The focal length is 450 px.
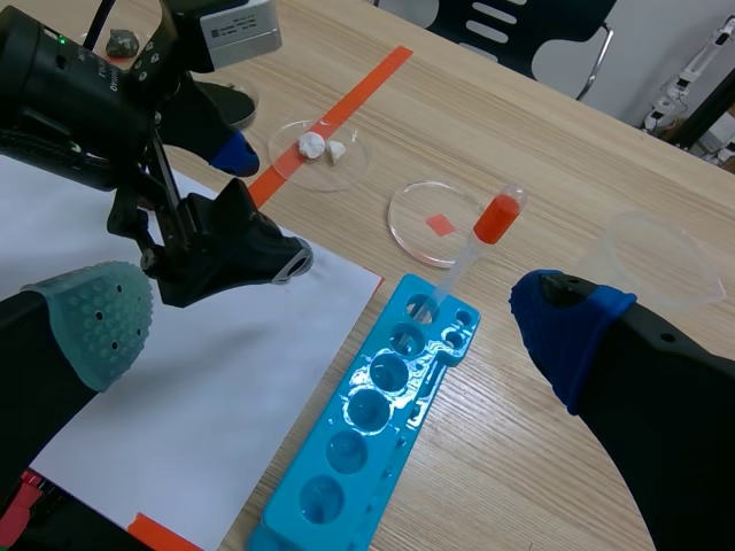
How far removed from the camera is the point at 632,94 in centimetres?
179.4

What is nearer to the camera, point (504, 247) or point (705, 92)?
point (504, 247)

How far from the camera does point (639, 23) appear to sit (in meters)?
1.56

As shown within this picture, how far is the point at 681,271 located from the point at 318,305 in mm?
310

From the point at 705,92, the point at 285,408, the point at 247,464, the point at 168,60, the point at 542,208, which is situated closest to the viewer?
the point at 168,60

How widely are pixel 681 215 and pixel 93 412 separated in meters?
0.56

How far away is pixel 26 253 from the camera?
298 millimetres

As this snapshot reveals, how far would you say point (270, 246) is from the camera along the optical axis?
228 millimetres

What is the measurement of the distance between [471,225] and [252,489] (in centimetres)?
27.2

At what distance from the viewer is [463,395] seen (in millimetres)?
311

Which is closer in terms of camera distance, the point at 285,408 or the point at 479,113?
the point at 285,408

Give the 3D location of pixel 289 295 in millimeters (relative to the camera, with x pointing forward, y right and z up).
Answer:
(324, -61, -16)

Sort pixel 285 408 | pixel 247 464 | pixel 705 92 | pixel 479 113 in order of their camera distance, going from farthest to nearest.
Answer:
pixel 705 92
pixel 479 113
pixel 285 408
pixel 247 464

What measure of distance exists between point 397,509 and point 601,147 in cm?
45.4

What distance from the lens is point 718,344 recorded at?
0.39 metres

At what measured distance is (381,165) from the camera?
1.380ft

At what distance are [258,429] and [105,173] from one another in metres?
0.16

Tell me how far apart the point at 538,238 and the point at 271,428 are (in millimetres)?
284

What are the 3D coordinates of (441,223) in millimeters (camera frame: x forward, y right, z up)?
(395, 58, 44)

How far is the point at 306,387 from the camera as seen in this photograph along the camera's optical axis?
0.951 feet

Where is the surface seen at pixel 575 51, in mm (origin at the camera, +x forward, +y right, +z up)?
(1654, 748, 827)

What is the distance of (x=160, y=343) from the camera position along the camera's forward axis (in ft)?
0.94
